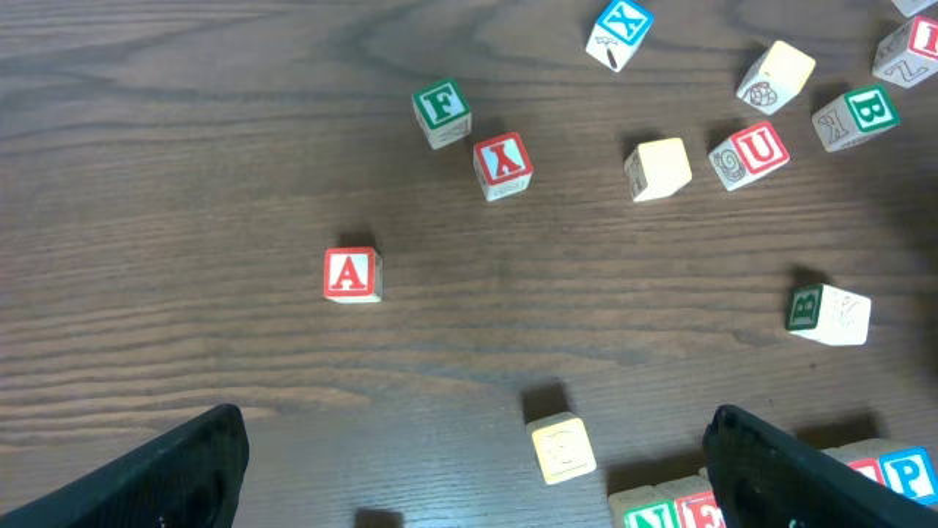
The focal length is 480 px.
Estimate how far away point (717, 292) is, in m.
0.320
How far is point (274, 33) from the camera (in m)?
0.355
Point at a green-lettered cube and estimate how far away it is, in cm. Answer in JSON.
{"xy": [441, 104], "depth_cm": 31.1}
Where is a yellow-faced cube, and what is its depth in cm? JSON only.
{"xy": [559, 431], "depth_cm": 27.2}
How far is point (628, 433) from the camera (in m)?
0.302
